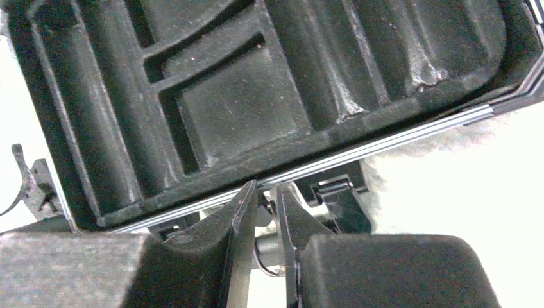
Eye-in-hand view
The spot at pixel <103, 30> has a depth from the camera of 234 mm.
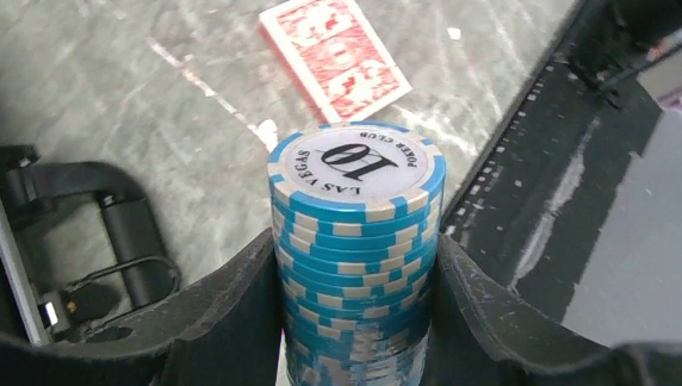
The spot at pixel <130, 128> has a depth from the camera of 303 mm.
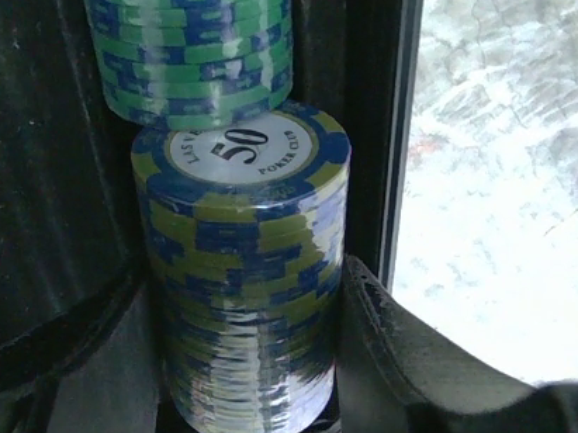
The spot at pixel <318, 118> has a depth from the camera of 116 mm.
